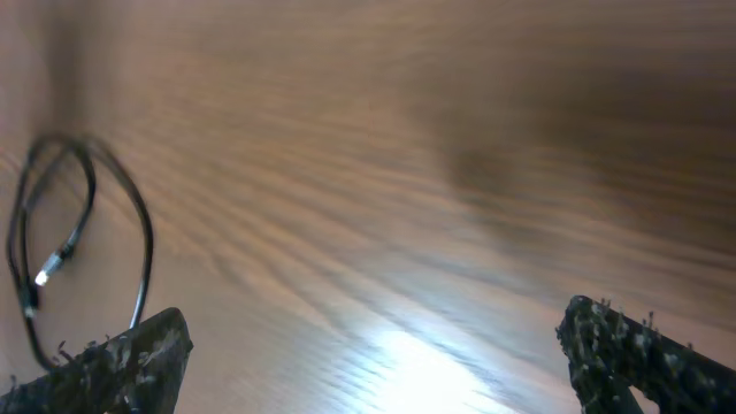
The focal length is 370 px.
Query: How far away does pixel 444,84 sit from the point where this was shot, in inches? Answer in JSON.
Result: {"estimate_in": 6.8}
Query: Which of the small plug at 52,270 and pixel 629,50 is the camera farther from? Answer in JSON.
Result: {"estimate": "small plug at 52,270"}
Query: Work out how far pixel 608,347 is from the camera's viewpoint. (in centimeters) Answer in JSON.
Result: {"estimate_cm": 7.7}
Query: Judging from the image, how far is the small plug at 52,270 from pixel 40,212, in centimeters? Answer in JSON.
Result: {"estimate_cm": 5.8}
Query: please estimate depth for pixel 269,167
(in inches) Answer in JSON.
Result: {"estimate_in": 8.6}
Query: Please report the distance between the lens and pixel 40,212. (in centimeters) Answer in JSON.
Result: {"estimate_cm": 34.2}
